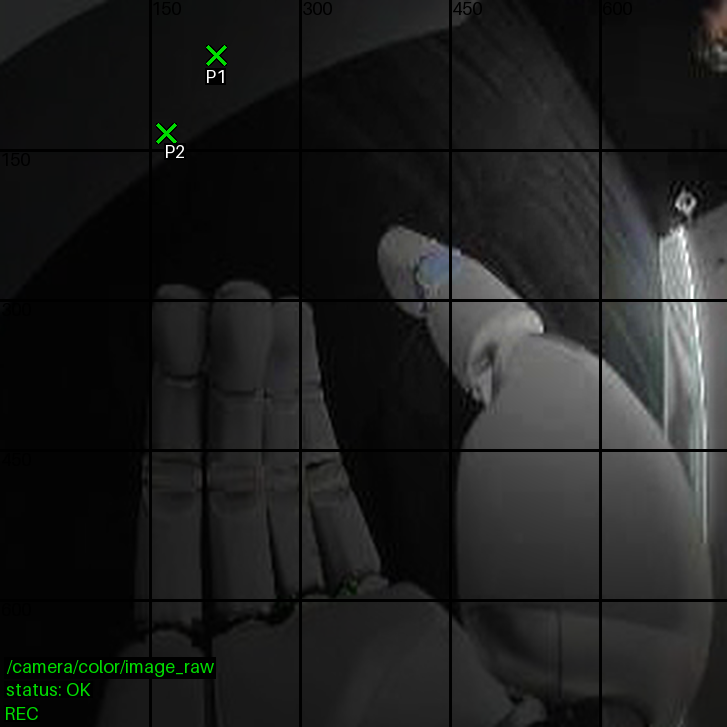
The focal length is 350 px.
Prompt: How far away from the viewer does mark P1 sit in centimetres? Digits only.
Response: 22.2

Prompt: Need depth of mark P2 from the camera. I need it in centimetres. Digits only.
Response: 24.3

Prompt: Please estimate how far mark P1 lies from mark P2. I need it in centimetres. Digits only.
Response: 6.5

